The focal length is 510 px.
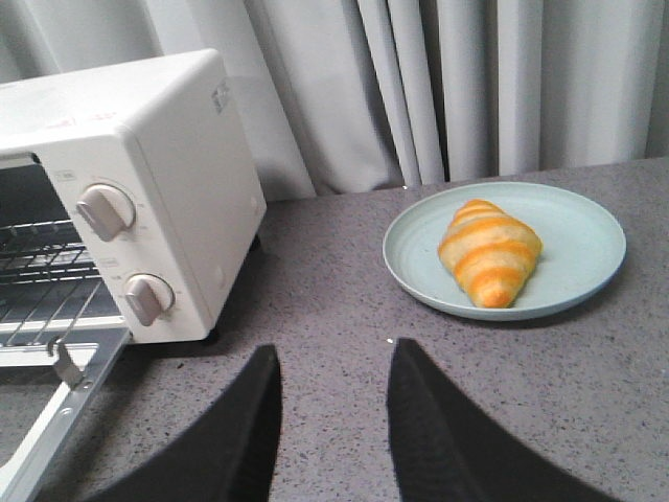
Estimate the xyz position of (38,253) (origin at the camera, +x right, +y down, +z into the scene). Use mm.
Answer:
(-327, 15, 562)

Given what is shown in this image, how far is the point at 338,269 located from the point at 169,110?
0.218 meters

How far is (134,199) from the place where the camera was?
1.133 feet

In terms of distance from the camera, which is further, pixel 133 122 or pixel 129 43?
pixel 129 43

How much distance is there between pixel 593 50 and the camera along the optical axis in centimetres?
54.0

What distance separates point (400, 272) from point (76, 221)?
0.873 ft

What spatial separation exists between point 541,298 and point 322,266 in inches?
8.24

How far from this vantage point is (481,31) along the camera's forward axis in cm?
54.1

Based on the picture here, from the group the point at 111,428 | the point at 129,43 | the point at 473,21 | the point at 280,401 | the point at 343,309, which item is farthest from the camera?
the point at 129,43

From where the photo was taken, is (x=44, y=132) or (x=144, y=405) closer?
(x=44, y=132)

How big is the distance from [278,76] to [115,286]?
326mm

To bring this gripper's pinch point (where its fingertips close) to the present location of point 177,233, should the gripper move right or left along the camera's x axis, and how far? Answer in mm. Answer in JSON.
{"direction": "left", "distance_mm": 118}

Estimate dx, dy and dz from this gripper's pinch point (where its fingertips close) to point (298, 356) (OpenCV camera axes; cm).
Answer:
(-3.3, 6.3, 30.0)

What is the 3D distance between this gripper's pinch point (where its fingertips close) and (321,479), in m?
0.237

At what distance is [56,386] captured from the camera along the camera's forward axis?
17.33 inches

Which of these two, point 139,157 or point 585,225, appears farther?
point 585,225

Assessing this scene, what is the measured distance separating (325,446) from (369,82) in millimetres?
403

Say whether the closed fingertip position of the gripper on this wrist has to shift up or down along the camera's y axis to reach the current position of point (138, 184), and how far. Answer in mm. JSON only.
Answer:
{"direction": "up", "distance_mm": 69}

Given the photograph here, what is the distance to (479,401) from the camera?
349 millimetres

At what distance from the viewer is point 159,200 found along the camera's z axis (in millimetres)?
356

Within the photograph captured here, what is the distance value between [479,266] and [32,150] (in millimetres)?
333

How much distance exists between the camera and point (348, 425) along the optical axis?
35.2cm

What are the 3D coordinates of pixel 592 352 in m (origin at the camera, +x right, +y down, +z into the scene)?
(0.179, 0.079, 0.364)

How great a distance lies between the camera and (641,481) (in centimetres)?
28.5

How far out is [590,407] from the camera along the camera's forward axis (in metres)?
0.329

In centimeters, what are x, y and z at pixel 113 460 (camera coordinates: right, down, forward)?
(-15.8, 15.5, 36.3)

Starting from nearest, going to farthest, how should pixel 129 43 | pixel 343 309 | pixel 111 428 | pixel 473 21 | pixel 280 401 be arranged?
pixel 280 401, pixel 111 428, pixel 343 309, pixel 473 21, pixel 129 43
